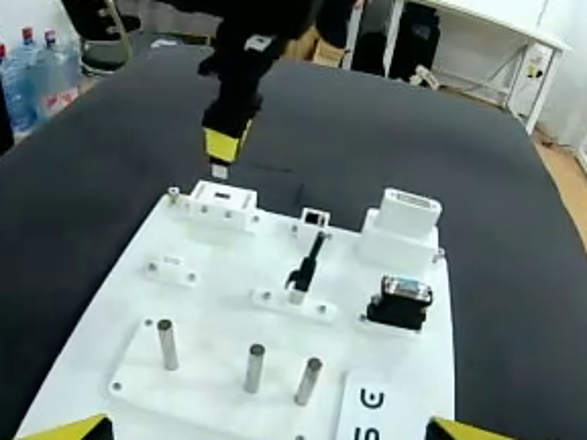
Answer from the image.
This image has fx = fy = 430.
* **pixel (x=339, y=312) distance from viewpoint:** 30.0cm.
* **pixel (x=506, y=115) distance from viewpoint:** 74.1cm.
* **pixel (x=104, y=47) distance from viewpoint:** 108.1cm.
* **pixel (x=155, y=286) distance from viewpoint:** 29.5cm.
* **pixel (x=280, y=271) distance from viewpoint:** 32.3cm.
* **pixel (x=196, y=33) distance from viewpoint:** 279.6cm.
